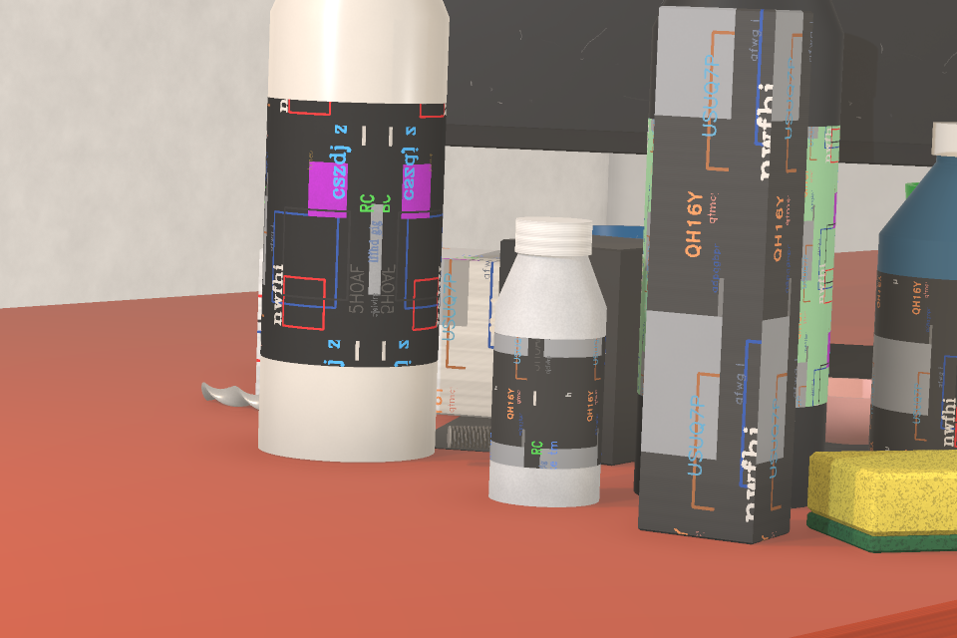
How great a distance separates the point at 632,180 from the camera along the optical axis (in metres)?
5.393

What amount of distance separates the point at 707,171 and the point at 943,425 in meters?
0.177

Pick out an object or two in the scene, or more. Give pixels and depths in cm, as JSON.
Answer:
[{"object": "bottle", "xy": [548, 370], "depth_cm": 120.7}]

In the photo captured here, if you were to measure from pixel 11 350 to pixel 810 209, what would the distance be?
1.941 ft

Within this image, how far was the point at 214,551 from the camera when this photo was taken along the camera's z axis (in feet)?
3.577

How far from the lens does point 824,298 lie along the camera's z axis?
123.3 centimetres

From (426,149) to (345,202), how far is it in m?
0.042

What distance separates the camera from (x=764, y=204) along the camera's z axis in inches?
44.49

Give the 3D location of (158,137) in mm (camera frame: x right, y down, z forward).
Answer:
(-458, -260, 4479)

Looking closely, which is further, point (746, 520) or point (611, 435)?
point (611, 435)

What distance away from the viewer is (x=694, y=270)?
1.146 m

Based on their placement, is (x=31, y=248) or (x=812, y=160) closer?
(x=812, y=160)

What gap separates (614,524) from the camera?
46.32 inches

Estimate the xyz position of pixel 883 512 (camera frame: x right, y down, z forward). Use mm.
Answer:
(147, 70, 1133)

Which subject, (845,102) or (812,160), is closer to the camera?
(812,160)

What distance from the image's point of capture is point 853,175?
513.6 centimetres

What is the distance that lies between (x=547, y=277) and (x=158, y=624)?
29.8cm

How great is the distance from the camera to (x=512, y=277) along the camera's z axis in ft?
3.994
